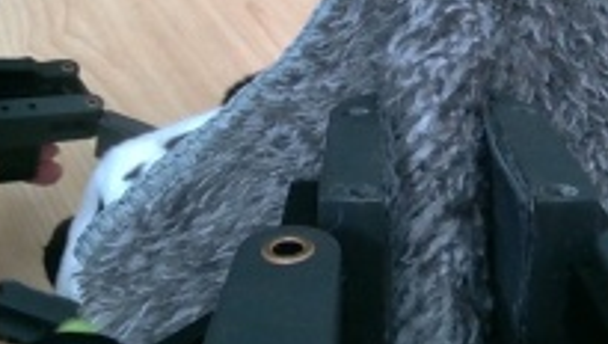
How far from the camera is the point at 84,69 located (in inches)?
16.63

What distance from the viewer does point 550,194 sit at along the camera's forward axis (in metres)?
0.073

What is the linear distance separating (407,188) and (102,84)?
355 millimetres

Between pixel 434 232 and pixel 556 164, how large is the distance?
0.061ft

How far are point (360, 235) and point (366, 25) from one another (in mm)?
48

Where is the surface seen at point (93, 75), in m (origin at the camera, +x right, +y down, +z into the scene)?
(-0.131, -0.061, 0.417)

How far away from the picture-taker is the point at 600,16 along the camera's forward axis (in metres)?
0.113

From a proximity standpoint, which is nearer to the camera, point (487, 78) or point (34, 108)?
point (487, 78)

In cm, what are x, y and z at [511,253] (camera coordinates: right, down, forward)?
(2.6, 1.0, 7.9)

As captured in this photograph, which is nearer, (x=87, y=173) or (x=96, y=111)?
(x=96, y=111)

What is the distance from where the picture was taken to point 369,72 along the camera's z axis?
10.5 centimetres

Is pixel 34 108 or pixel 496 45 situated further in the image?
pixel 34 108

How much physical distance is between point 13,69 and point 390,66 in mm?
222

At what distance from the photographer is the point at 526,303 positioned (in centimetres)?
7.7

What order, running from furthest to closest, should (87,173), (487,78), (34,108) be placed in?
(87,173)
(34,108)
(487,78)

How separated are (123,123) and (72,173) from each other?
0.100 metres

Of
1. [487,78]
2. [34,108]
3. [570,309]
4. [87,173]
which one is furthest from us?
[87,173]

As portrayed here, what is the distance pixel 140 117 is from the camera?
0.390 meters

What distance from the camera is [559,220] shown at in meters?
0.072

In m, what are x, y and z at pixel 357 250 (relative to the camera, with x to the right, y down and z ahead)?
(0.006, 0.009, 0.076)

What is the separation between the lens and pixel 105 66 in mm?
419

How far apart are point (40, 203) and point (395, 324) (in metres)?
0.327

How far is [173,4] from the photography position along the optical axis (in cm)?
43.8
